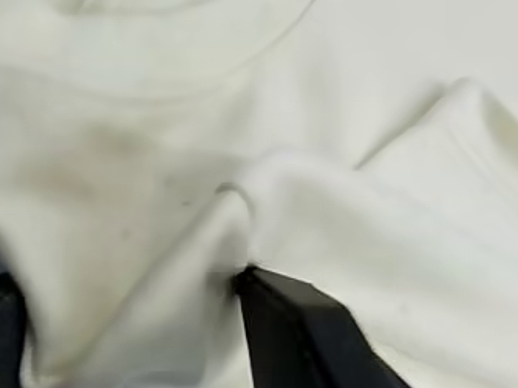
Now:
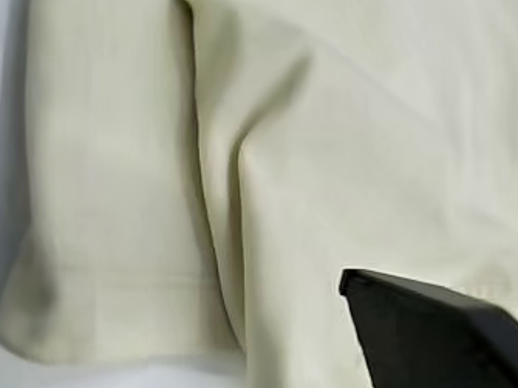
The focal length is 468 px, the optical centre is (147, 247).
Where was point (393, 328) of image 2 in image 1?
on the gripper
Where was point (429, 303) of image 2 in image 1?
on the gripper
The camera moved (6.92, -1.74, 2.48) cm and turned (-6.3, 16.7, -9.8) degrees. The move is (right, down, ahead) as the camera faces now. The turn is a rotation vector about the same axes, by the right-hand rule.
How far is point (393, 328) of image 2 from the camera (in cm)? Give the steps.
Same point in image 1: it moves with the camera, so can't triangulate
Estimated depth ~ 8.2 cm
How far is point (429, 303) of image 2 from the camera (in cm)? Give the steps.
Same point in image 1: it moves with the camera, so can't triangulate
Estimated depth ~ 7.1 cm
